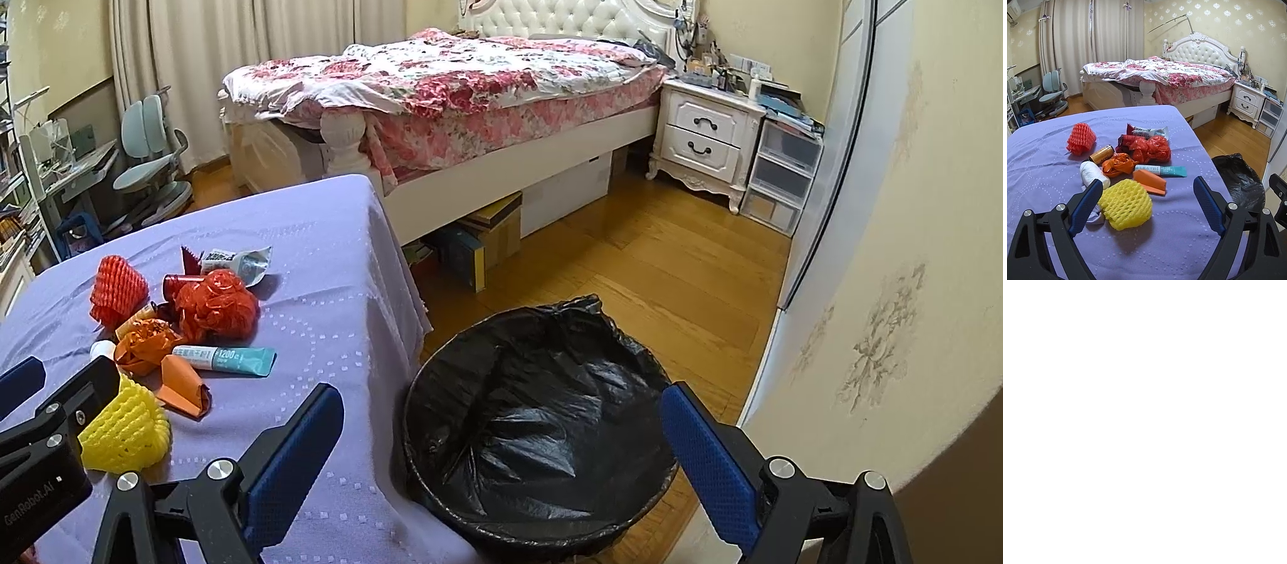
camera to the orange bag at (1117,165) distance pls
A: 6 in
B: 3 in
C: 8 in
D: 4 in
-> C
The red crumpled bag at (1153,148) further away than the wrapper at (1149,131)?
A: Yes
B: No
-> B
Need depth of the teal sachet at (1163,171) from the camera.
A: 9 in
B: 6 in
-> A
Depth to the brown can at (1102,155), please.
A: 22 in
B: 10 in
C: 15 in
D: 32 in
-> B
